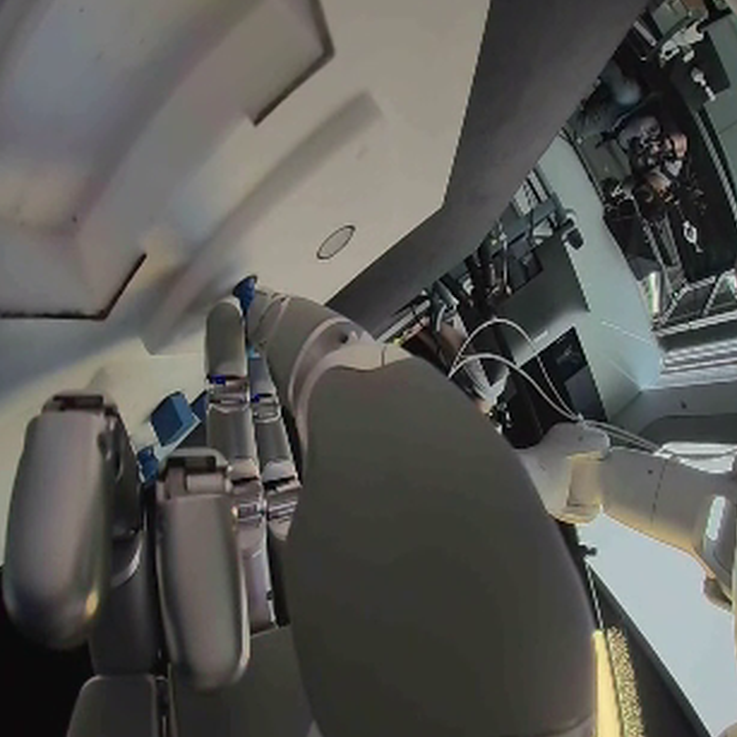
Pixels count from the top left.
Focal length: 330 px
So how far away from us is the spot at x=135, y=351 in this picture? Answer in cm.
~11.0 centimetres.
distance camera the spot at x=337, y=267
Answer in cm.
~19.9 centimetres.
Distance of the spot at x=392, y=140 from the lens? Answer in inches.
~4.9 inches.
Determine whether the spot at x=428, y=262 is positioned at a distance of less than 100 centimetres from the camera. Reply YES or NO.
YES.
